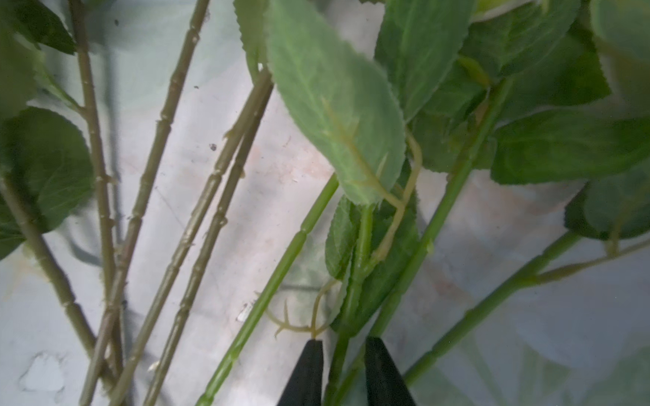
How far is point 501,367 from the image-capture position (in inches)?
3.88

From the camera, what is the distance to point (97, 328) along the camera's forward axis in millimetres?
119

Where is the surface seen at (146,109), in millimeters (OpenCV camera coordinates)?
(-86, -42, 127)

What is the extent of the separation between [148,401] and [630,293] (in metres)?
0.20

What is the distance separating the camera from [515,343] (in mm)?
99

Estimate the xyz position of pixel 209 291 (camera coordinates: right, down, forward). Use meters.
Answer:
(-0.051, 0.037, 0.115)

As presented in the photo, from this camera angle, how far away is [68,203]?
0.12 m

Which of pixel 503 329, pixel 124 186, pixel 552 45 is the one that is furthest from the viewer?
pixel 124 186

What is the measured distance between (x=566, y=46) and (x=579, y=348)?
0.11 metres

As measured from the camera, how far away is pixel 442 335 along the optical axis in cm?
10.2

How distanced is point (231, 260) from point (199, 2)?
4.66 inches

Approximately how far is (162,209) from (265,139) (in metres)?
0.06

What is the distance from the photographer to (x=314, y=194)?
11.4 cm

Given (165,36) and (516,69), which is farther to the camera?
(165,36)

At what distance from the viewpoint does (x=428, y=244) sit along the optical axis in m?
0.10

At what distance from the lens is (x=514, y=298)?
10.1 cm

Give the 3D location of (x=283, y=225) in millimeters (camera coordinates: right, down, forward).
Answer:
(-18, 10, 114)

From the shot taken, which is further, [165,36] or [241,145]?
[165,36]

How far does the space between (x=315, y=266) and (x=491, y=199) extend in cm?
8.1

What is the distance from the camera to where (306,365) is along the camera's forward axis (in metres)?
0.08

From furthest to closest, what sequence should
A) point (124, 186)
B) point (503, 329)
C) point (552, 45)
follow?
point (124, 186) > point (503, 329) > point (552, 45)

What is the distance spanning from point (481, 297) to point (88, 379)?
165 millimetres

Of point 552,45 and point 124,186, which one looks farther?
point 124,186
